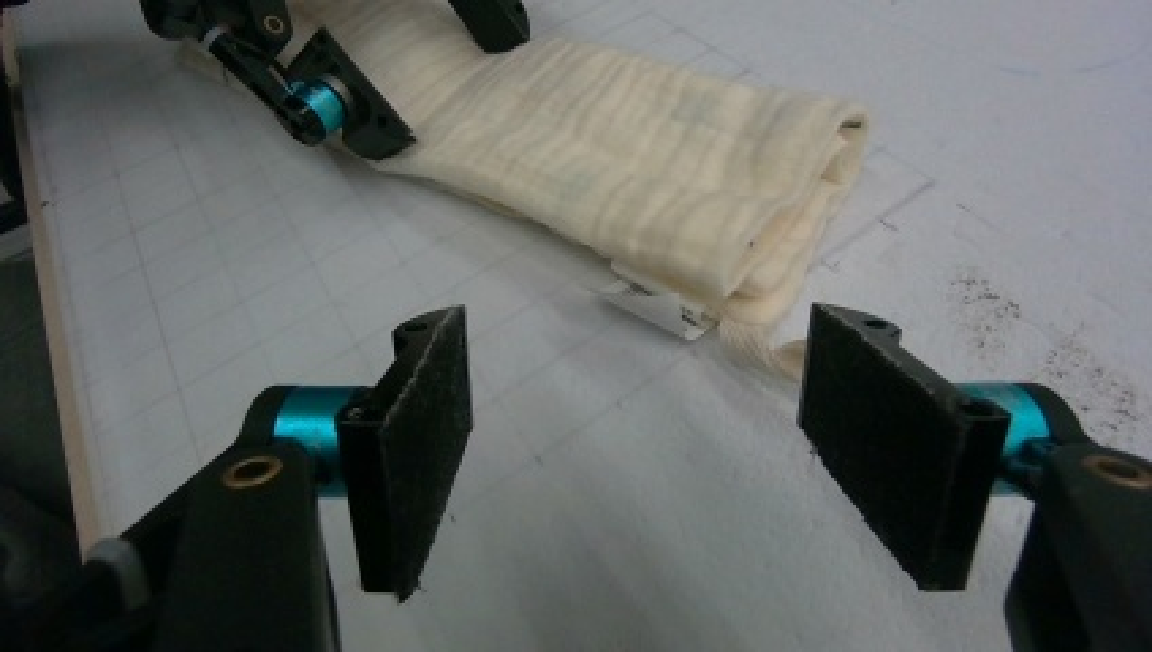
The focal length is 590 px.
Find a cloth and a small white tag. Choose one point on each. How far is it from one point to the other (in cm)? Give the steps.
Cloth: at (686, 169), depth ~ 17.0 cm
Small white tag: at (634, 294), depth ~ 15.7 cm
Gap across the image ~ 4.0 cm
Depth gap = 17.0 - 15.7 = 1.3 cm
Total distance = sqrt(gap across the image**2 + depth gap**2) = sqrt(4.0**2 + 1.3**2) = 4.2 cm
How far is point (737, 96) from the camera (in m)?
0.180
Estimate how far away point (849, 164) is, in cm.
17.3
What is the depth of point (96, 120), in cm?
24.9
